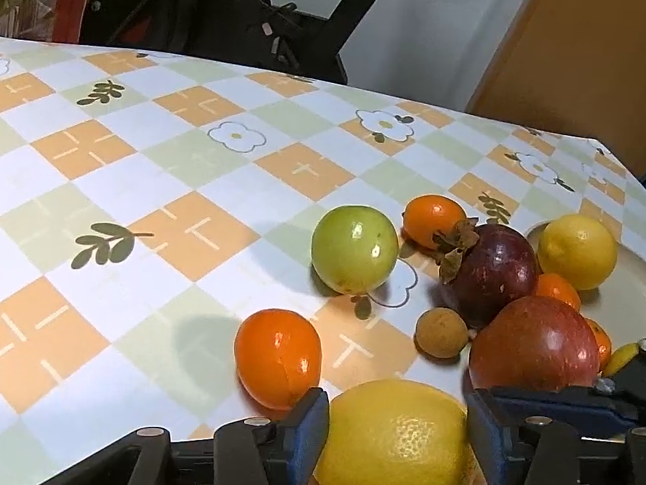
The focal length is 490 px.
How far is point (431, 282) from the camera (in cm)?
30.5
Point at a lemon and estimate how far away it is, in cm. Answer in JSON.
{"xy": [575, 245], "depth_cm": 32.0}
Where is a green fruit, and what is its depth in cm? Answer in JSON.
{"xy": [355, 248], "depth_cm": 24.3}
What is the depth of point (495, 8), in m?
1.120
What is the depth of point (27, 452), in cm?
14.0
